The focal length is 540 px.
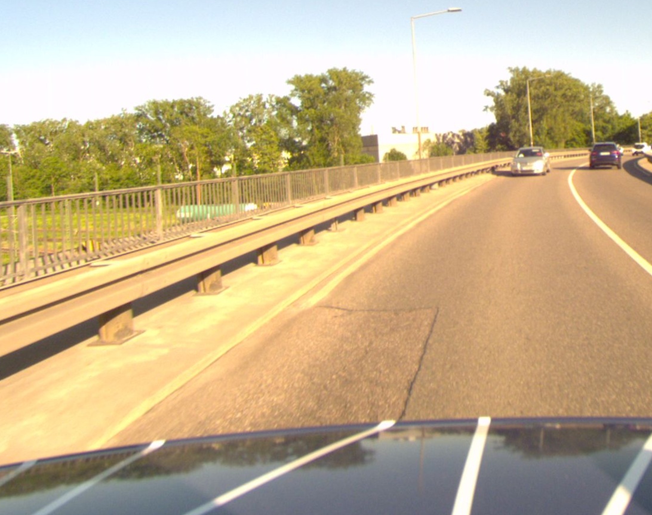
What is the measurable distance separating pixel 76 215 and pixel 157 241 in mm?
3648

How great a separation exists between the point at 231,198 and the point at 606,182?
48.0ft

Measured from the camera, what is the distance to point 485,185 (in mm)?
20636

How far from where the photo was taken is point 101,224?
29.4 ft

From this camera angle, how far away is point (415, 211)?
13265 mm

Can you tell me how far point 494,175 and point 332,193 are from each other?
1227cm

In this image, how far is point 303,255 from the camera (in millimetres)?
8518

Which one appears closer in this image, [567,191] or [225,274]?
[225,274]

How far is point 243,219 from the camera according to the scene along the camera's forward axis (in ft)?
49.2

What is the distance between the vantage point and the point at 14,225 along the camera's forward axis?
7.69 m

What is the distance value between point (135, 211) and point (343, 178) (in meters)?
9.28

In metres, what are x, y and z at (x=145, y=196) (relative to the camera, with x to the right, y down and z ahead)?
(-2.72, -1.03, 9.81)

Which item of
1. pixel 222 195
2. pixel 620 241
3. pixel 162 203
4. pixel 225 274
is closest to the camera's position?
pixel 225 274

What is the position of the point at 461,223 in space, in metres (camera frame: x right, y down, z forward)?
(2.82, -0.62, 11.30)

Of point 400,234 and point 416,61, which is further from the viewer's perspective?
point 416,61

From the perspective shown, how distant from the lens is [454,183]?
70.8 feet

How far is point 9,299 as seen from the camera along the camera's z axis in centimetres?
773

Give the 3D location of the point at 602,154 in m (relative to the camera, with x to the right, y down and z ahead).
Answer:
(14.38, -5.03, 25.93)

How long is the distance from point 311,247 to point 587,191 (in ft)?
37.1

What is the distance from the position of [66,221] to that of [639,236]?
8.46 m

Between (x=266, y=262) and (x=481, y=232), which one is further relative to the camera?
(x=481, y=232)

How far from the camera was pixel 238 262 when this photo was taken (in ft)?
20.1

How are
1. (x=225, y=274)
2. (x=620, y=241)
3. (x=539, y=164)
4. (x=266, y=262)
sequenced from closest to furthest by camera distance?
(x=225, y=274) < (x=266, y=262) < (x=620, y=241) < (x=539, y=164)
